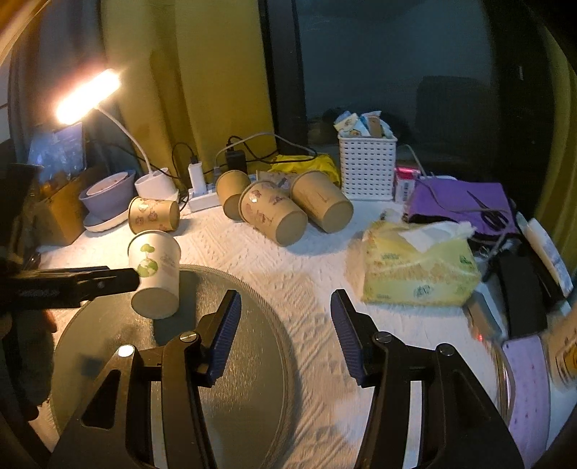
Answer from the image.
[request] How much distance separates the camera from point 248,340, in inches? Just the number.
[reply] 7.2
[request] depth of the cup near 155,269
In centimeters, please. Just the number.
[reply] 18.7
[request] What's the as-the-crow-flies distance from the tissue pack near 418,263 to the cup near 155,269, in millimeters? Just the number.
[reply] 244
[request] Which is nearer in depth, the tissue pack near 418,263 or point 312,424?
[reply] point 312,424
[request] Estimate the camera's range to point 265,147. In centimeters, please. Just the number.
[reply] 43.6
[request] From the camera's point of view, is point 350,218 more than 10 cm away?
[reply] Yes
